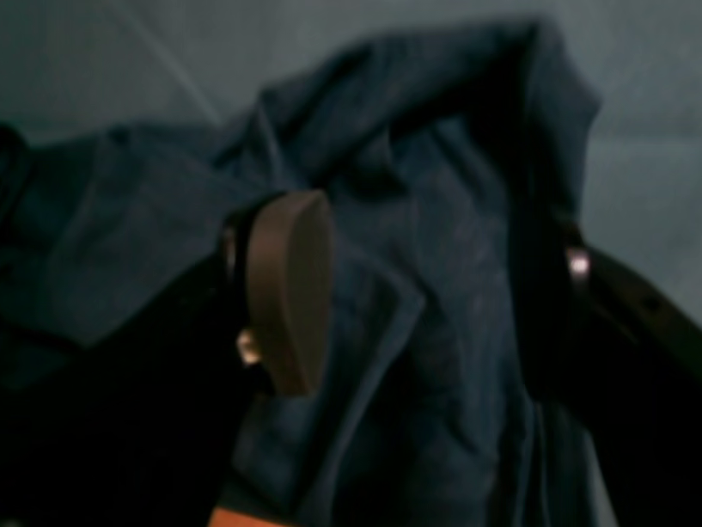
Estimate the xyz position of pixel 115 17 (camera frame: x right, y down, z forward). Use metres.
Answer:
(-0.115, -0.122, 0.249)

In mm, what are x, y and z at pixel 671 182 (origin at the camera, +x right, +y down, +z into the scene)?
(109, -28, 146)

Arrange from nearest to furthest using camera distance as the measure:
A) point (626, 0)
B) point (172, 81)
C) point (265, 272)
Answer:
1. point (265, 272)
2. point (626, 0)
3. point (172, 81)

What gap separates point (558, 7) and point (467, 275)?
104 mm

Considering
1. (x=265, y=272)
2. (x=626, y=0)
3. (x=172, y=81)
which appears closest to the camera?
(x=265, y=272)

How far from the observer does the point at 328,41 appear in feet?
0.66

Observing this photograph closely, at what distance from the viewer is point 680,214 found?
145 millimetres

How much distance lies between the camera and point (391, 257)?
17.2 centimetres

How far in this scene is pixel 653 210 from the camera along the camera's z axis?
5.85 inches

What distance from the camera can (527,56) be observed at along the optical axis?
0.453ft

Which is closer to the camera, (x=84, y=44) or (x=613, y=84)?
(x=613, y=84)

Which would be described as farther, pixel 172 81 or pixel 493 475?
pixel 172 81

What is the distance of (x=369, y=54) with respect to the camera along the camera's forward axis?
0.16 meters

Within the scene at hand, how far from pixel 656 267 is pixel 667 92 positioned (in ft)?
0.20

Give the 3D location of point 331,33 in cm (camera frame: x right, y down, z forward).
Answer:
(-0.7, -9.7, 19.9)

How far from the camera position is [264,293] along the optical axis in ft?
0.28

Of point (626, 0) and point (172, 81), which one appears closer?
point (626, 0)

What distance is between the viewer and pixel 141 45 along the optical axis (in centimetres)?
24.2

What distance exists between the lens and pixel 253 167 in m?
0.17

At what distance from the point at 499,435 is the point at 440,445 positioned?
2.2 centimetres

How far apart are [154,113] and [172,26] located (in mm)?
42

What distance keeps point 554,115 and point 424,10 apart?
7.8 centimetres

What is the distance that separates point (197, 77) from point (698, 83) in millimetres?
208
